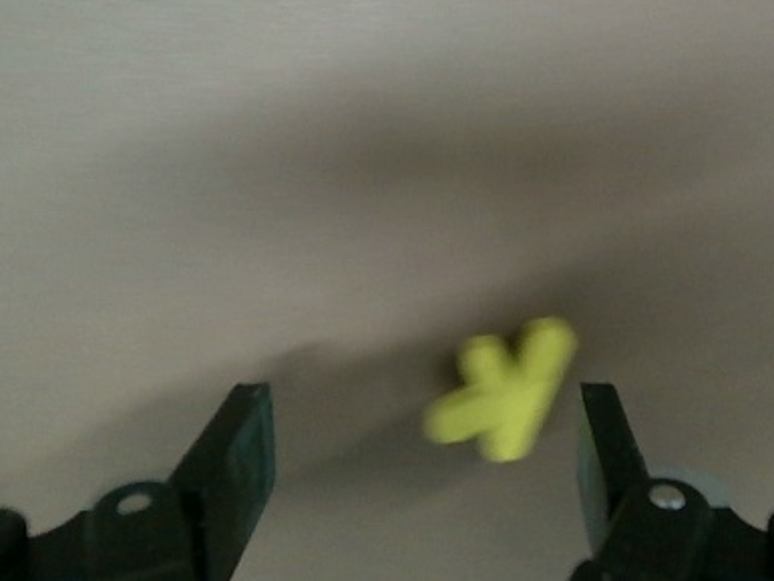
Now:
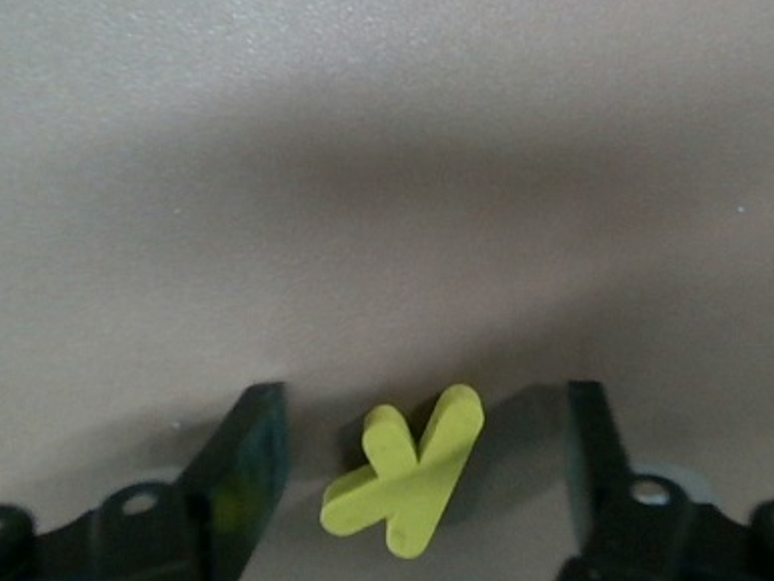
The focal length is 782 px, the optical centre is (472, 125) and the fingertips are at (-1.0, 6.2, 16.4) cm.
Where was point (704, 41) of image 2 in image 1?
[753, 17]
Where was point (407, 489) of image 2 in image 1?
[506, 404]
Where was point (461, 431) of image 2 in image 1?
[551, 354]
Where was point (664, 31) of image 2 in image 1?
[719, 10]
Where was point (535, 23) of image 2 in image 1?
[610, 6]
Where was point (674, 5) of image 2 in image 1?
out of view
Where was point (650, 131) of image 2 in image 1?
[702, 97]
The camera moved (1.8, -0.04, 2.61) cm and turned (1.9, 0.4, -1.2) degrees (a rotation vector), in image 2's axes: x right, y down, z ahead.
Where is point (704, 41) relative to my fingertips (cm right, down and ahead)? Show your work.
Match in image 1: (753, 17)
Lens distortion: small
Without the rotation = (753, 17) rotated by (-1.9, -0.4, 1.2) degrees = (748, 49)
Parallax in x = 748 - 704 = 44 px
Pixels from centre = 748 - 472 = 276 px
Depth = (focal length * move right - pixels from centre * move ahead) / parallax = (782 * 1.8 - 276 * 2.61) / 44 = (1407.6 - 720.36) / 44 = 687.24 / 44 = 15.6 cm
Right of the camera = (x - centre x) * depth / focal length = (704 - 472) * 15.6 / 782 = 4.6 cm
Down from the camera = (y - centre y) * depth / focal length = (41 - 125) * 15.6 / 782 = -1.7 cm
Offset = (right, down, depth) - fingertips = (4.6, -1.7, 15.6) - (-1.0, 6.2, 16.4) = (5.6, -7.9, -0.8) cm
Is that point where the fingertips would close? no
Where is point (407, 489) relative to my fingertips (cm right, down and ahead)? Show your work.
Match in image 1: (506, 404)
Lens distortion: small
Without the rotation = (506, 404) rotated by (-1.9, -0.4, 1.2) degrees = (495, 434)
Parallax in x = 495 - 407 = 88 px
Pixels from centre = 495 - 472 = 23 px
Depth = (focal length * move right - pixels from centre * move ahead) / parallax = (782 * 1.8 - 23 * 2.61) / 88 = (1407.6 - 60.03) / 88 = 1347.57 / 88 = 15.3 cm
Right of the camera = (x - centre x) * depth / focal length = (407 - 472) * 15.3 / 782 = -1.3 cm
Down from the camera = (y - centre y) * depth / focal length = (489 - 125) * 15.3 / 782 = 7.1 cm
Offset = (right, down, depth) - fingertips = (-1.3, 7.1, 15.3) - (-1.0, 6.2, 16.4) = (-0.3, 0.9, -1.1) cm
Is that point where the fingertips would close? yes
